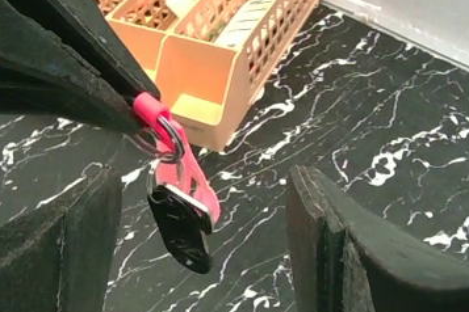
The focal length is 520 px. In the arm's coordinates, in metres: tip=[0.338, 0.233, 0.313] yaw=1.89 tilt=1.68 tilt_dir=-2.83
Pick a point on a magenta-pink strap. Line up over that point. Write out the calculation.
Magenta-pink strap: pixel (184, 176)
Where the gripper would land: (213, 227)
Gap right in the picture: about -0.008 m
Gap up in the picture: about 0.014 m
Picture right, in the arm's axes = (cos(yaw), sin(yaw)) = (cos(1.89), sin(1.89)) = (-0.314, 0.949)
Picture up, in the arm's axes = (-sin(yaw), cos(yaw)) = (-0.949, -0.314)
Move = gap right * picture right + gap up * picture up = -0.008 * (-0.314, 0.949) + 0.014 * (-0.949, -0.314) = (-0.011, -0.012) m
Goal = tip + move = (0.338, 0.233) + (-0.011, -0.012) = (0.327, 0.221) m
Length of the move = sqrt((-0.011)^2 + (-0.012)^2) = 0.016 m
Lined up already (within 0.02 m)? 0.016 < 0.02, so yes
